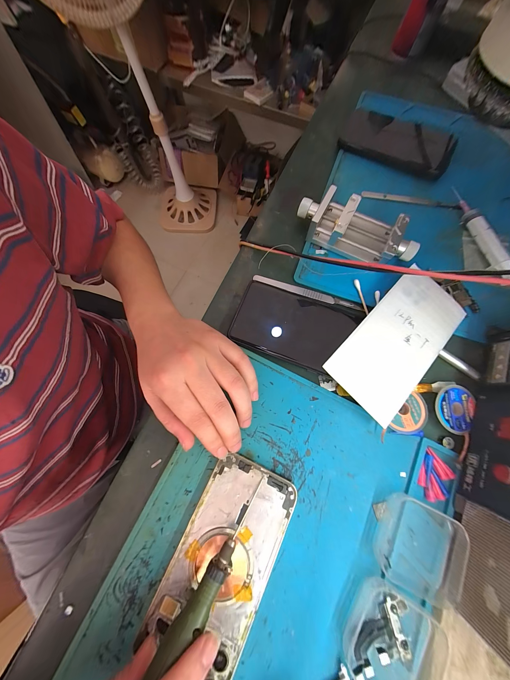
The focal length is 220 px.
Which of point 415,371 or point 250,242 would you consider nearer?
point 415,371

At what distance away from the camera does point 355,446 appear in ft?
0.70

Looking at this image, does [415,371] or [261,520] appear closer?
[261,520]

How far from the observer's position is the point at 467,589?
167 millimetres

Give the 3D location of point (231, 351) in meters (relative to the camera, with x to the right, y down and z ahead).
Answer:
(-0.021, 0.011, 0.201)

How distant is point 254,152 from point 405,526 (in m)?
1.54

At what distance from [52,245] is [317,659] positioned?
0.43 m

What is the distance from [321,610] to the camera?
0.18 m

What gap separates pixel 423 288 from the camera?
0.776 feet

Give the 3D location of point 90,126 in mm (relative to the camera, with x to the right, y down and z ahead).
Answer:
(-765, -991, 1013)

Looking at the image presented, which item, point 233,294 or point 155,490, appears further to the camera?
point 233,294

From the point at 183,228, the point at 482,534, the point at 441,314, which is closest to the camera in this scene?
the point at 482,534

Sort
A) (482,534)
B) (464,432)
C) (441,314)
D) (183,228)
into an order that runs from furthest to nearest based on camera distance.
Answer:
(183,228) → (441,314) → (464,432) → (482,534)

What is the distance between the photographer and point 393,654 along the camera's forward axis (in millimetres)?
166

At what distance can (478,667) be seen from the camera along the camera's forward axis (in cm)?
17.4

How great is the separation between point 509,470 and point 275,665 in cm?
23.5

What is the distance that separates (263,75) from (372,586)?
109.1cm

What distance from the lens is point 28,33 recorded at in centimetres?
77.2

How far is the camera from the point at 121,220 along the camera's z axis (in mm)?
298

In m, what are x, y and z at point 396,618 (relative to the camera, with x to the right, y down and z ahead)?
(0.112, 0.221, 0.173)

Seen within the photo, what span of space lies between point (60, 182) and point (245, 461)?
0.33 m

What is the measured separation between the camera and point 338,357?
21.0 cm

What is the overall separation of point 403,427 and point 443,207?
0.928ft
